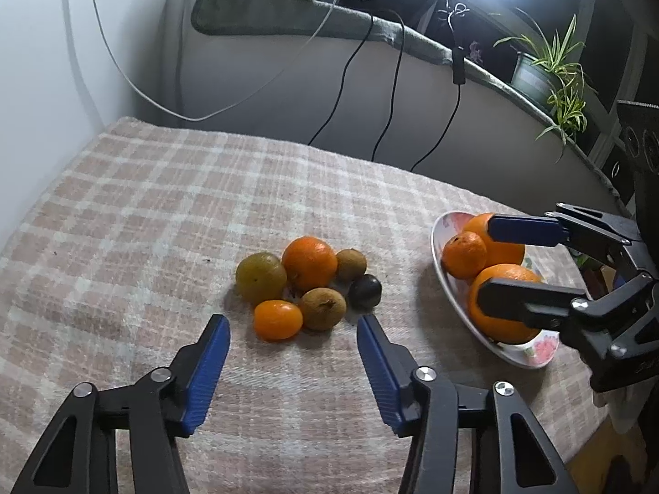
Using depth, how far is the cloth @ (112, 275) from the small orange fruit @ (277, 320) in m? Reply in plain English.
Answer: Looks like 0.117 metres.
Quick one: is the small orange fruit @ (277, 320) under 0.01 metres wide? Yes or no?
Answer: No
What's the camera's distance to the plate in m? Reply in plain English.
Answer: Estimated at 0.232 metres.
Work out how far the cloth @ (112, 275) is from the camera's viewpoint. Answer in m. Reply in plain English.
Answer: That's 0.163 metres.
What distance is the small orange fruit @ (277, 320) from the camera at in m? Reply in plain English.
Answer: 0.155 metres from the camera.
